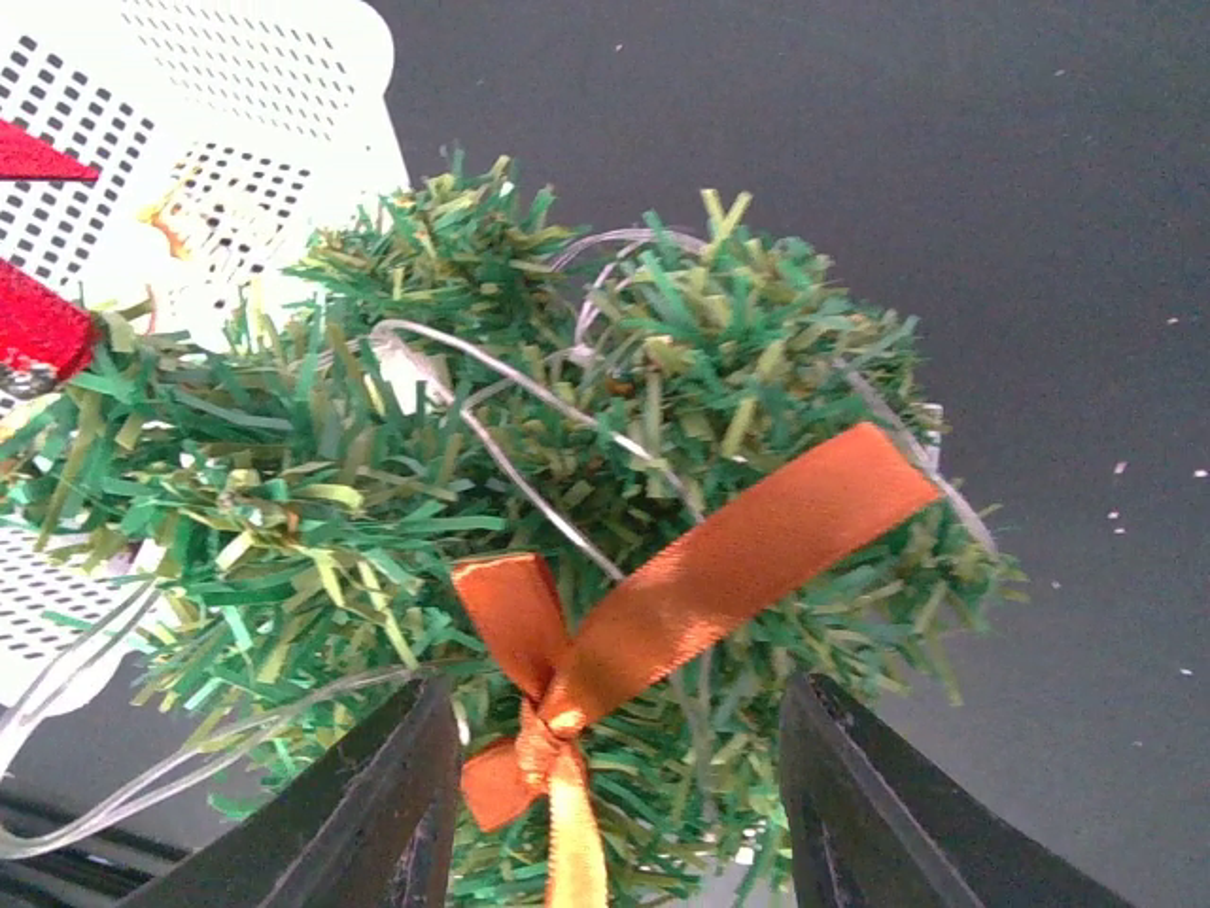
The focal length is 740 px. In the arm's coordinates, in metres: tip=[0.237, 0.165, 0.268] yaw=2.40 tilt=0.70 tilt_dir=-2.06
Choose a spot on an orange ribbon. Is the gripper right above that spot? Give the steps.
Orange ribbon: at (851, 490)
Going straight down, the gripper lands at: (628, 708)
Gap right in the image ≈ 0.030 m
Gap up in the image ≈ 0.028 m
Image right, in the arm's axes = (cos(yaw), sin(yaw)) = (cos(2.40), sin(2.40)) = (-0.737, 0.675)
Image up, in the arm's axes = (-sin(yaw), cos(yaw)) = (-0.675, -0.737)
Move = gap right * image right + gap up * image up = 0.030 * (-0.737, 0.675) + 0.028 * (-0.675, -0.737) = (-0.041, 0.000) m
Target = tip + move = (0.237, 0.165) + (-0.041, 0.000) = (0.196, 0.165) m
Distance to move = sqrt((-0.041)^2 + 0.000^2) = 0.041 m
Lined up (within 0.02 m)? 0.041 >= 0.02, so no
